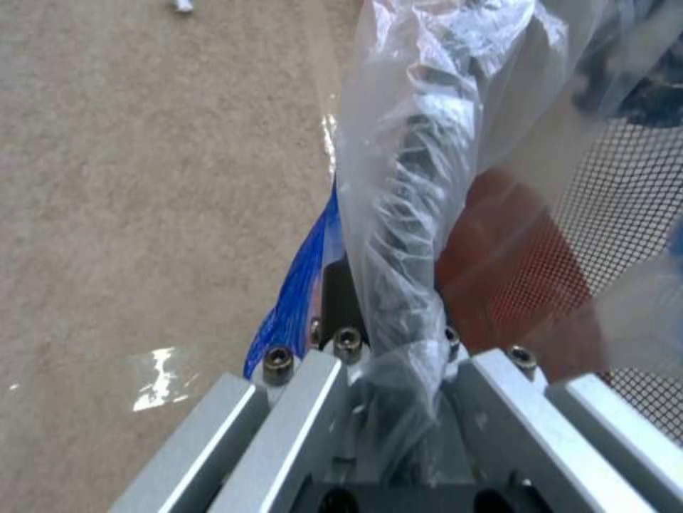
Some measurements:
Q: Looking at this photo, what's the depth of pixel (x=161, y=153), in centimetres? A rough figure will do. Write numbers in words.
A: forty-two centimetres
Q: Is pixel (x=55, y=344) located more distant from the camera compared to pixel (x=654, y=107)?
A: yes
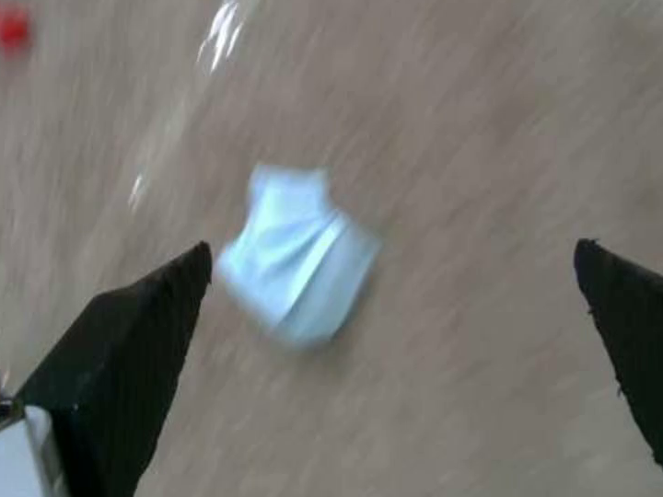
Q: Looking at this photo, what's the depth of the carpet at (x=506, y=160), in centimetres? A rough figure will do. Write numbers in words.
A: twenty-nine centimetres
